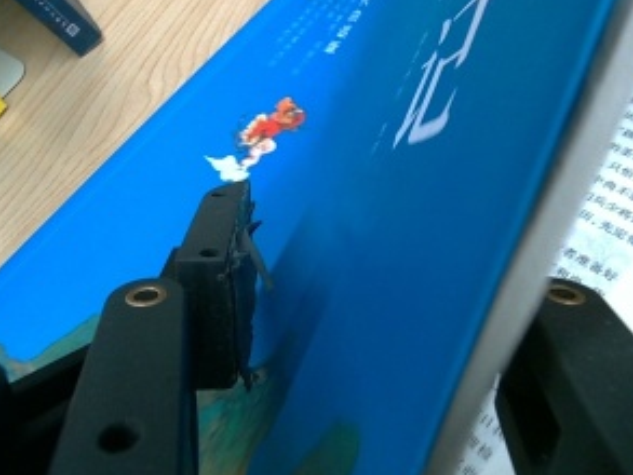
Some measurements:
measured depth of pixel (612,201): 6.4 inches.
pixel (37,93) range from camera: 8.8 inches.
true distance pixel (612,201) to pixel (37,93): 9.9 inches.
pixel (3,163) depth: 8.3 inches.
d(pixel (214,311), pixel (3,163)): 7.3 inches.
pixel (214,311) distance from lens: 3.3 inches.
